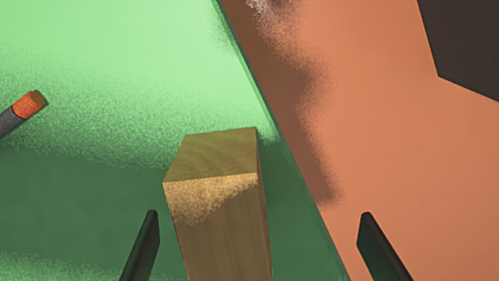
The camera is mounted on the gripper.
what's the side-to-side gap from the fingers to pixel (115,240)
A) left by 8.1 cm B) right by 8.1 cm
A)
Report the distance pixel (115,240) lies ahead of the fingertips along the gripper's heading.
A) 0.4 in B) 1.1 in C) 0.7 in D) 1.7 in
D)
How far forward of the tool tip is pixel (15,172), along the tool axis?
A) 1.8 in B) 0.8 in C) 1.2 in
A)
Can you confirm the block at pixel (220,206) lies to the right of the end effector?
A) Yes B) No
B)
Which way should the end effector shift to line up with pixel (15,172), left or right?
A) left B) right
A)
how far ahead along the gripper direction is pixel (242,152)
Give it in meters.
0.012 m
